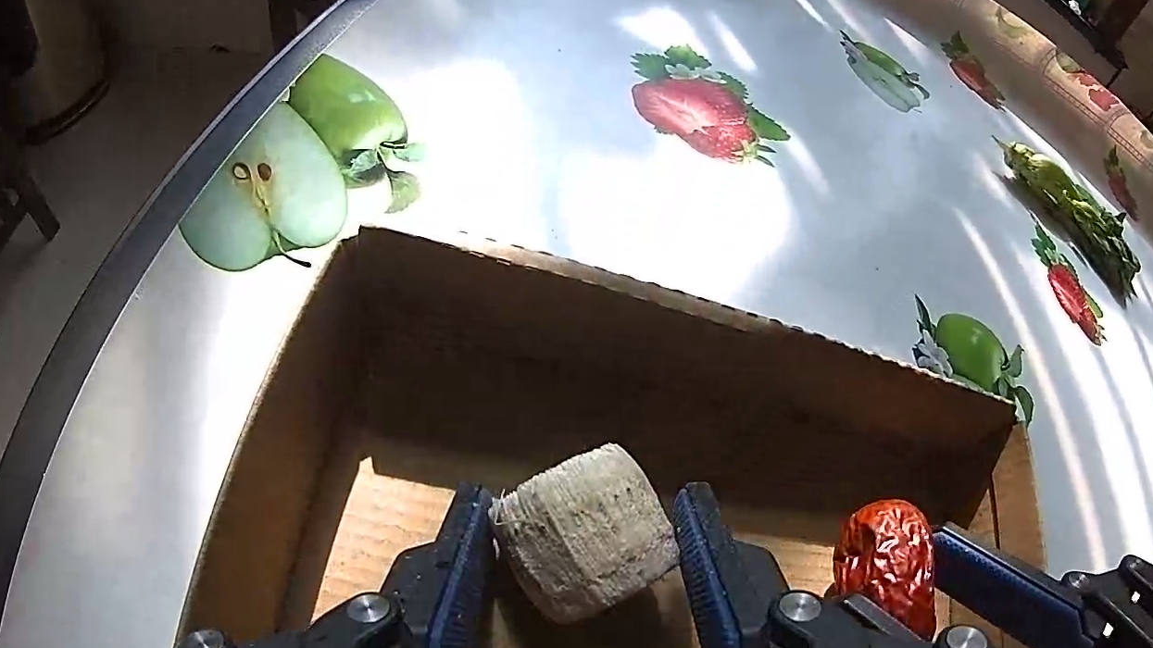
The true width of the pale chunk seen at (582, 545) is 34 mm.
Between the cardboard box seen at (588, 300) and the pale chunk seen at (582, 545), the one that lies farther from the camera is the cardboard box.
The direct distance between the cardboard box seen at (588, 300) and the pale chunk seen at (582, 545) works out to 55 mm.
